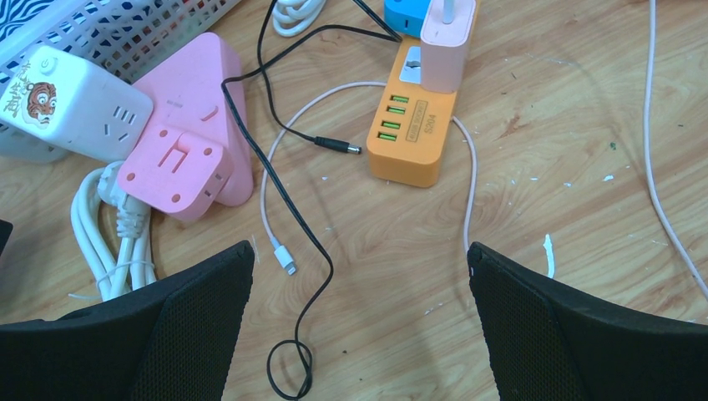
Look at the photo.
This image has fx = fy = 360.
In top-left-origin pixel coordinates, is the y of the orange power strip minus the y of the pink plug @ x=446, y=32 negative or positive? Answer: Positive
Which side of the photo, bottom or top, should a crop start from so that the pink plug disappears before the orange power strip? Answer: Top
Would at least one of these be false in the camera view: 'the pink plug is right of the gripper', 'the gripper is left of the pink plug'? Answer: No
